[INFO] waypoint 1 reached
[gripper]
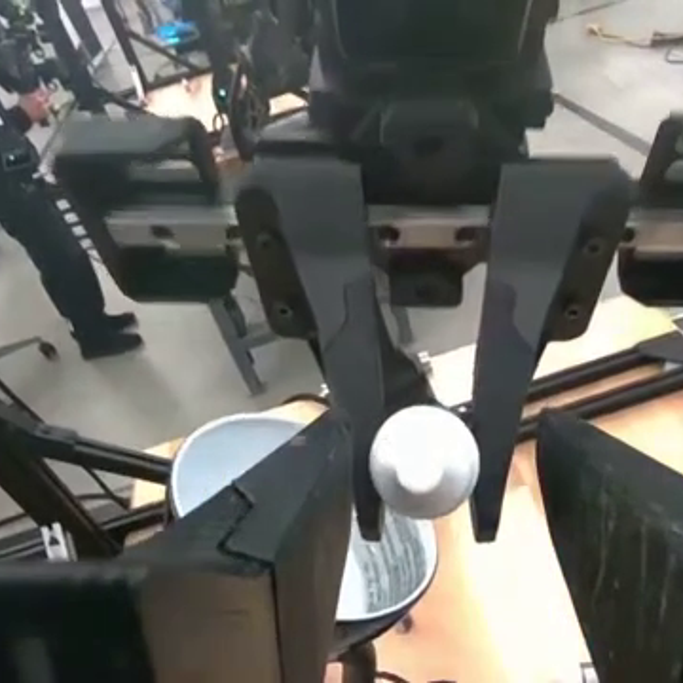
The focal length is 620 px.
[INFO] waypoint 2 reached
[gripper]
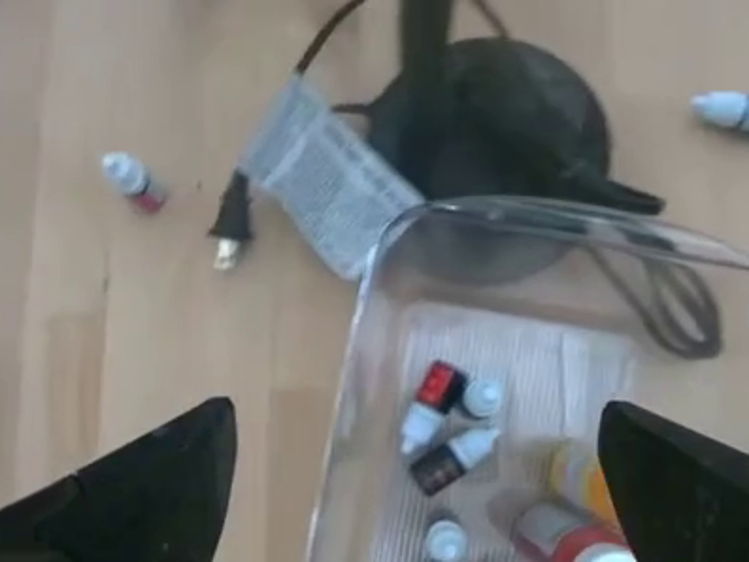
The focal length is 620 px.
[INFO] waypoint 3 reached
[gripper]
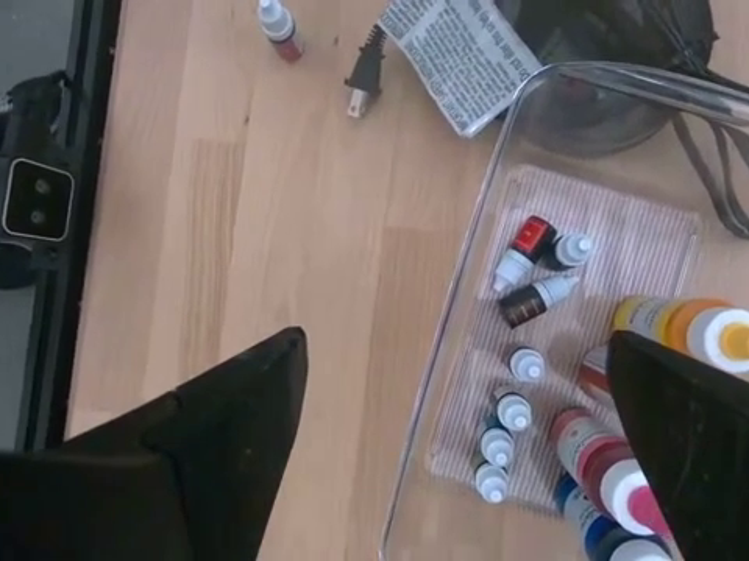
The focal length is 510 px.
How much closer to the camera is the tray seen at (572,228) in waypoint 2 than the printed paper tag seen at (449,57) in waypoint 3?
50 mm
